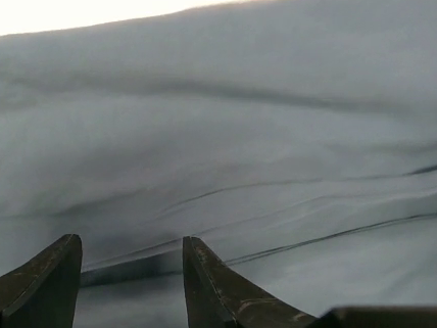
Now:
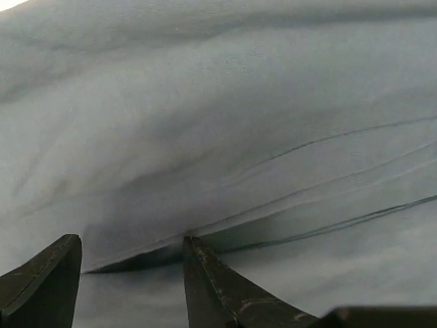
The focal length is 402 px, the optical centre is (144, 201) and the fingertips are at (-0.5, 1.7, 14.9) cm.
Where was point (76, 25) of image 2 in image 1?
[40, 65]
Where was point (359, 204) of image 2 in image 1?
[256, 243]
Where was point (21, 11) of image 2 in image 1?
out of view
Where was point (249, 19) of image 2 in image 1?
[184, 86]
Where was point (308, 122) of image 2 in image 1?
[223, 172]
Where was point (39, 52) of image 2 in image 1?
[0, 82]
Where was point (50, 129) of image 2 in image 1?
out of view
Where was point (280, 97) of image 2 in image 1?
[202, 150]
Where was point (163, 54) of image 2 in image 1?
[110, 102]
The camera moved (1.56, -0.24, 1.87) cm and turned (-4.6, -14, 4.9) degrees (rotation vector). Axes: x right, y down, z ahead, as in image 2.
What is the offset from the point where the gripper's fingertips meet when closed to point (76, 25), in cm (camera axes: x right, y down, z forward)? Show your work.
In image 1: (40, 65)
Lens distortion: small
Without the rotation = (40, 65) rotated by (4.6, 14, -4.9) degrees = (126, 39)
Shift in x = 126 − 76 = 50 px
Pixels from centre = 126 − 144 = -18 px
Depth = (focal length × move right − pixels from centre × move ahead) ÷ shift = (402 × 1.56 − (-18) × 1.87) ÷ 50 = (627.12 − (-33.66)) ÷ 50 = 660.78 ÷ 50 = 13.2 cm
Right of the camera = (x − centre x) × depth ÷ focal length = (76 − 144) × 13.2 ÷ 402 = -2.2 cm
Down from the camera = (y − centre y) × depth ÷ focal length = (25 − 201) × 13.2 ÷ 402 = -5.8 cm
From the fingertips = (right, down, depth) − fingertips = (-2.2, -5.8, 13.2) − (-0.5, 1.7, 14.9) = (-1.7, -7.5, -1.7) cm
Is that point where the fingertips would close? no
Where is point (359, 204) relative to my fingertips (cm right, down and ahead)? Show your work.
In image 1: (256, 243)
Lens distortion: small, but the shift is too small to rely on once the turn is undone
Depth by eye ≈ 15.5 cm
Right of the camera = (x − centre x) × depth ÷ focal length = (359 − 144) × 15.5 ÷ 402 = 8.3 cm
Down from the camera = (y − centre y) × depth ÷ focal length = (204 − 201) × 15.5 ÷ 402 = 0.1 cm
From the fingertips = (right, down, depth) − fingertips = (8.3, 0.1, 15.5) − (-0.5, 1.7, 14.9) = (8.8, -1.6, 0.6) cm
Is that point where the fingertips would close? no
